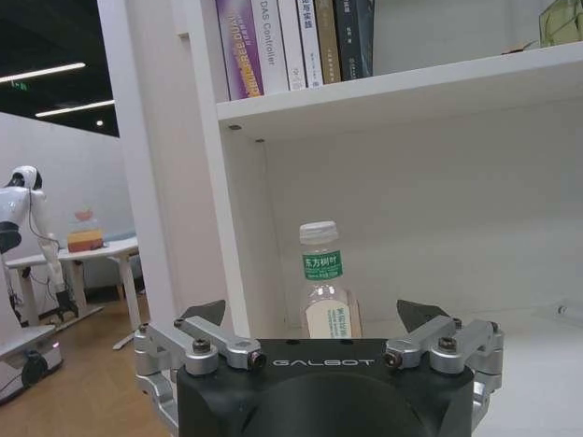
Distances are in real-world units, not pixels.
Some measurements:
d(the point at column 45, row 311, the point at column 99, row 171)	1.90 meters.
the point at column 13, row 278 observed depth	2.99 meters.
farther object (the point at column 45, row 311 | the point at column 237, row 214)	The point at column 45, row 311.
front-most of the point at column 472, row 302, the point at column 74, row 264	The point at column 472, row 302.
